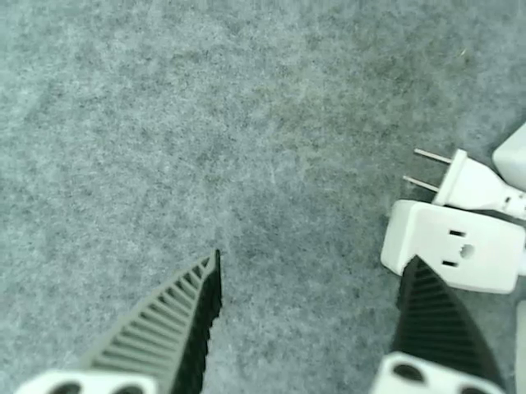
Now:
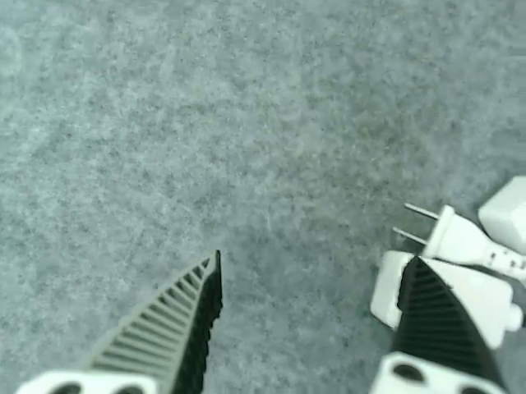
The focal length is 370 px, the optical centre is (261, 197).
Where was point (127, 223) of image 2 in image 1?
[130, 184]
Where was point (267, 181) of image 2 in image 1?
[269, 132]
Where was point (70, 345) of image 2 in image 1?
[86, 305]
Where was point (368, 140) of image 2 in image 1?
[375, 81]
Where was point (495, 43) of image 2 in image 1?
out of view
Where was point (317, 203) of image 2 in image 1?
[322, 153]
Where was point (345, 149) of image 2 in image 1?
[350, 93]
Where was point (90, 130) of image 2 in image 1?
[81, 89]
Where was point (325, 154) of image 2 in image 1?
[329, 99]
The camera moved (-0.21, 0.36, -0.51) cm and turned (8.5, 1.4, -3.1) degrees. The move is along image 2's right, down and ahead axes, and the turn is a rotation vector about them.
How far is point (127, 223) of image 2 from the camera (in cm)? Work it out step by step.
Match in image 1: (130, 184)
Lens distortion: small
With the camera's turn undone = (130, 184) rotated by (-8.5, -1.4, 3.1) degrees = (119, 232)
Parallax in y = 232 - 223 = 9 px, too small to triangulate
Depth ≈ 15.9 cm
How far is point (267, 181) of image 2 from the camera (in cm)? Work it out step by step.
Match in image 1: (269, 132)
Lens distortion: small
With the camera's turn undone = (269, 132) rotated by (-8.5, -1.4, 3.1) degrees = (262, 188)
Parallax in y = 188 - 181 = 7 px, too small to triangulate
Depth ≈ 16.8 cm
